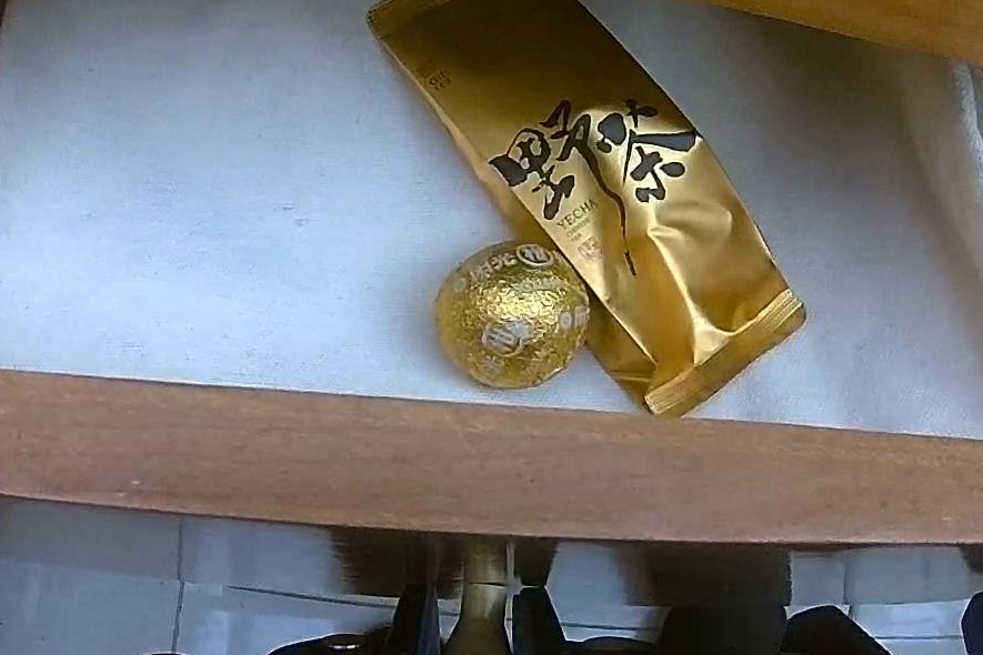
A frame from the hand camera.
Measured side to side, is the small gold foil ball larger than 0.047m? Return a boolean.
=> false
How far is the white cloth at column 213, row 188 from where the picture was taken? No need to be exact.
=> 0.20m
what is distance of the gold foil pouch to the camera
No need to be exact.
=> 0.20m
